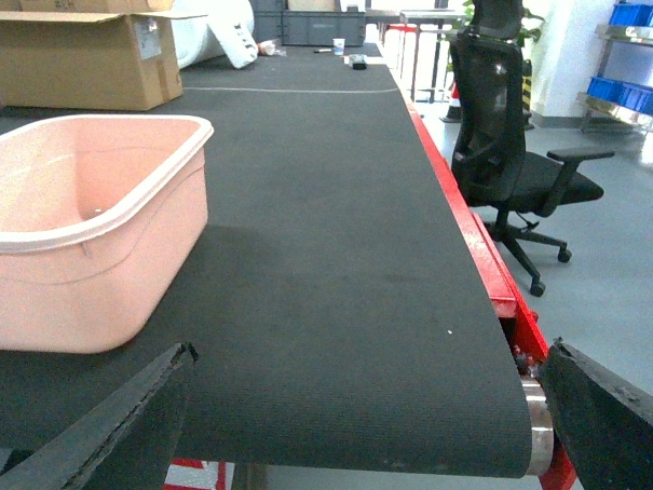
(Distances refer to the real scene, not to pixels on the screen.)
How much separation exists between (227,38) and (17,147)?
160.7cm

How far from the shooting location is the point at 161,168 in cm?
40.6

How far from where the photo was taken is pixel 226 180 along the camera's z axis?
0.796m

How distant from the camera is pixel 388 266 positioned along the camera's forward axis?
1.764 feet

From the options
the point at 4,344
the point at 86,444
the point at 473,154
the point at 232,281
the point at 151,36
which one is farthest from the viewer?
the point at 473,154

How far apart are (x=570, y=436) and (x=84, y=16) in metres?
1.337

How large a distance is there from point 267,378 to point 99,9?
1191 millimetres

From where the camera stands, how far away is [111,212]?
12.88 inches

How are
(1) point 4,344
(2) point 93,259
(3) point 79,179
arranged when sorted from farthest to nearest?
(3) point 79,179 → (1) point 4,344 → (2) point 93,259

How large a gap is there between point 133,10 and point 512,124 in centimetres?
126.1

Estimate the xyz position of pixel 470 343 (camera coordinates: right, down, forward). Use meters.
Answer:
(0.139, 0.096, 0.415)

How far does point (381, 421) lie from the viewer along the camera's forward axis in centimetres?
35.6

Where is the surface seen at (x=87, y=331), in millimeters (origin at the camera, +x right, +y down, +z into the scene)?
(-204, 75, 365)

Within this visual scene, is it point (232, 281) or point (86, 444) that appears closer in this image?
point (86, 444)

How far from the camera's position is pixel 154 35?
125.7 cm

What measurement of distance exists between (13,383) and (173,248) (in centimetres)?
18.7

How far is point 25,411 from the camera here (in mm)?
363

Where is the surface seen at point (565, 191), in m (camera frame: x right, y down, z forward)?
(0.910, -0.204, 1.649)

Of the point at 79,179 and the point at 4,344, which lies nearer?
the point at 4,344

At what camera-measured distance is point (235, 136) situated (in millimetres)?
1035

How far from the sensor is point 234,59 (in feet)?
6.352

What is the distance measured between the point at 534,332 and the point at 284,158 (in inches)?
24.43

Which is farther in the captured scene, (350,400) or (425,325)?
(425,325)
